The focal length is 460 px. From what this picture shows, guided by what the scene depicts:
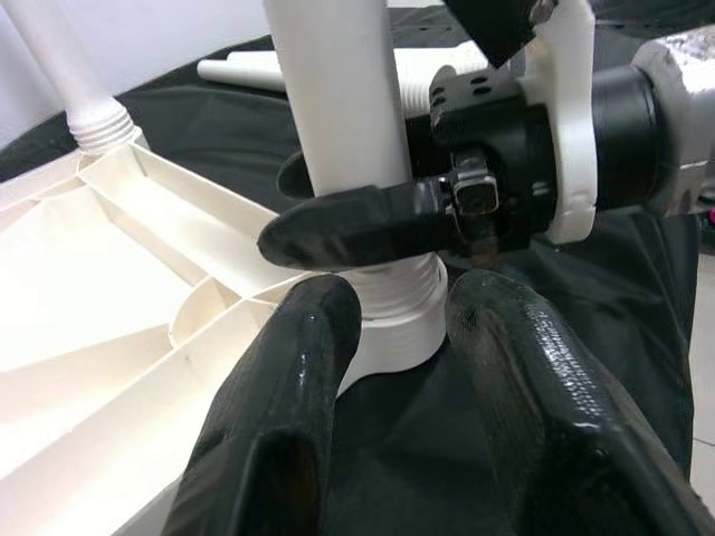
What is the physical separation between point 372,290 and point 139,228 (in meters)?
0.187

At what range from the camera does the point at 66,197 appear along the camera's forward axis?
0.310 metres

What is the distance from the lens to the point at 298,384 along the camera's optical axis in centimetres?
6.3

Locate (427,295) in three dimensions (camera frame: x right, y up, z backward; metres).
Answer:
(0.027, -0.012, -0.189)

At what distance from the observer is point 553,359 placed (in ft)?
0.206

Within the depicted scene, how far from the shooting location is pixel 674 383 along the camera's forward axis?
187mm

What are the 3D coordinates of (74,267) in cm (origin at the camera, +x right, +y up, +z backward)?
(-18.5, 0.0, -29.0)

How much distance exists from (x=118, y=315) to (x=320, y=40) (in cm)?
19.0

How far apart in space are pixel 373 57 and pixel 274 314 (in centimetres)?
8.8

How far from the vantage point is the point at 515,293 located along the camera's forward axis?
0.079 m

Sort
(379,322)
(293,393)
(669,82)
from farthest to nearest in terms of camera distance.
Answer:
(379,322) > (669,82) > (293,393)

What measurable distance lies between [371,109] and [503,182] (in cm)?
4.5

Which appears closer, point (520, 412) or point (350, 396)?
point (520, 412)

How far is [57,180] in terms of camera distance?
336 millimetres

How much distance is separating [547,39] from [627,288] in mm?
156

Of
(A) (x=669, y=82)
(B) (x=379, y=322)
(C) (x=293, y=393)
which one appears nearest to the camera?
(C) (x=293, y=393)

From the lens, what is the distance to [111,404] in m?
0.153

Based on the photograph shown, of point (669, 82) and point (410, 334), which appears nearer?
point (669, 82)

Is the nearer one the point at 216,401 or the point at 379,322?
the point at 216,401

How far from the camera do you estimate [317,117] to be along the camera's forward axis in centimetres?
13.9

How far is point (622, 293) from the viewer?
224mm

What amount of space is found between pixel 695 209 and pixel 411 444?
0.434ft

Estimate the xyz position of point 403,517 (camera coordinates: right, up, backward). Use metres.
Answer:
(0.016, -0.092, -0.166)
